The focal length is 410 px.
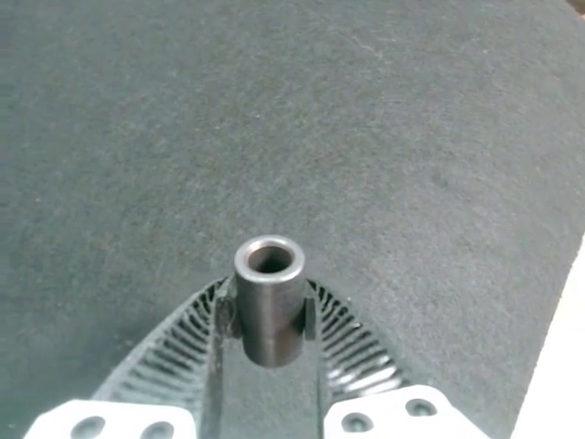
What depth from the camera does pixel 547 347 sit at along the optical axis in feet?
0.668

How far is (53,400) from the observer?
14.3 centimetres

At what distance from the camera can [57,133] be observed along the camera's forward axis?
0.570 ft

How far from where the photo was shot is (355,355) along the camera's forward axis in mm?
93

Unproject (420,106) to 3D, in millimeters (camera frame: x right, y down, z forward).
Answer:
(67, -64, 233)

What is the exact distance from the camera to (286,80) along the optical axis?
0.214 metres

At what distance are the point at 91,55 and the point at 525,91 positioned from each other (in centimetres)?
24.8

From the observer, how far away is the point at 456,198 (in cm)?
21.9

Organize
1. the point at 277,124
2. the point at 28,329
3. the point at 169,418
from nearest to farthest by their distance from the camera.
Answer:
the point at 169,418
the point at 28,329
the point at 277,124

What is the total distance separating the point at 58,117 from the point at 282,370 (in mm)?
142

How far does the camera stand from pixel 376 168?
0.694 feet

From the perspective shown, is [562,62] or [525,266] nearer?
[525,266]

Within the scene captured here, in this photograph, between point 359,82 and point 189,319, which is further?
point 359,82

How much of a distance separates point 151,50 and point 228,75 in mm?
38

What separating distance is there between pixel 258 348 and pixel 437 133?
0.164 meters

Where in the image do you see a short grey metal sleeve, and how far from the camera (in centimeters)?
(270,320), 11.5 centimeters

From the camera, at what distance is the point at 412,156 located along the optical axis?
0.220m

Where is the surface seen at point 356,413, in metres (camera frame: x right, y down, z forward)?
(0.010, 0.036, 0.076)
